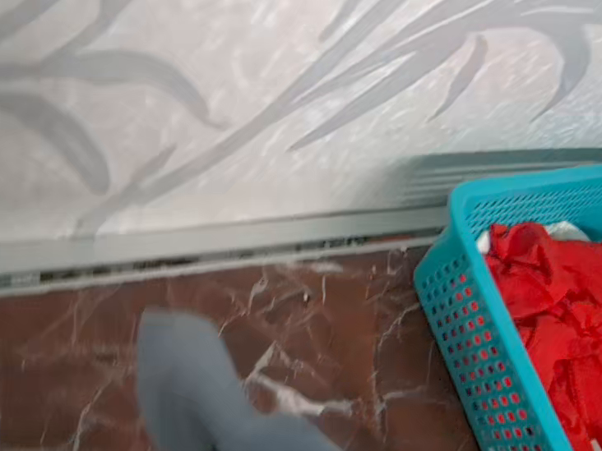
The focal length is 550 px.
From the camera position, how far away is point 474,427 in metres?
0.486

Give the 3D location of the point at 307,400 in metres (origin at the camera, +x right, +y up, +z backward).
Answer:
(0.002, -0.119, -0.435)

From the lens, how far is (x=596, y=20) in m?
0.381

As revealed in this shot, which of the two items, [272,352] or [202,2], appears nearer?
[202,2]

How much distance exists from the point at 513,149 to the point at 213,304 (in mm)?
324

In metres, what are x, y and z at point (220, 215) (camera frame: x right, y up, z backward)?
(-0.069, 0.009, -0.463)

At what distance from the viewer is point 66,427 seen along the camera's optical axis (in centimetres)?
34.4

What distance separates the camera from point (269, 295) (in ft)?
1.480

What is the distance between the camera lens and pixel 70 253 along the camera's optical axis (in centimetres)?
40.0

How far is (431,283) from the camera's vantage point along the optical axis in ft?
1.627

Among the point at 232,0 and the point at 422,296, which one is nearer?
the point at 232,0

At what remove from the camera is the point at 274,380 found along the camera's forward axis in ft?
1.398

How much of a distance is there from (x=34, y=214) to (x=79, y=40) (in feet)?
0.543

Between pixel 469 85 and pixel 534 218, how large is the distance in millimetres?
203

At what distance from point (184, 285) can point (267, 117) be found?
0.140 metres

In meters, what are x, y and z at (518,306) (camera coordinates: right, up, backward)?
(0.181, -0.061, -0.504)

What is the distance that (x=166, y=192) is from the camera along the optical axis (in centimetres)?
40.0

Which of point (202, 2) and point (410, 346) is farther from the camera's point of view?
point (410, 346)

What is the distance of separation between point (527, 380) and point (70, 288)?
1.024ft

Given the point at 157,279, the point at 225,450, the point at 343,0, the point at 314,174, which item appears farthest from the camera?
the point at 314,174

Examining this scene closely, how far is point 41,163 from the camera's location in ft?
1.039

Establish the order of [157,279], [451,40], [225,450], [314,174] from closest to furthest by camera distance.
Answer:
[225,450]
[451,40]
[157,279]
[314,174]

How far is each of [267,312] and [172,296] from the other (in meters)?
0.078
